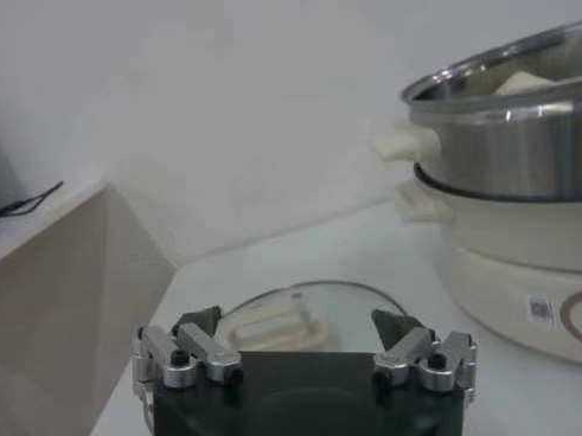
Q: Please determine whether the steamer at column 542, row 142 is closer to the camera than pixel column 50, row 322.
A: yes
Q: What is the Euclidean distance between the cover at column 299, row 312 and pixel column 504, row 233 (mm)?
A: ~202 mm
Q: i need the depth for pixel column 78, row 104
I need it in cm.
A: ~65.2 cm
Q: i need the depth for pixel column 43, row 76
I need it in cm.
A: ~63.7 cm
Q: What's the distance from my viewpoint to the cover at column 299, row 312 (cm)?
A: ~39.9 cm
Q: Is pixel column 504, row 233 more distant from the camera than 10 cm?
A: yes
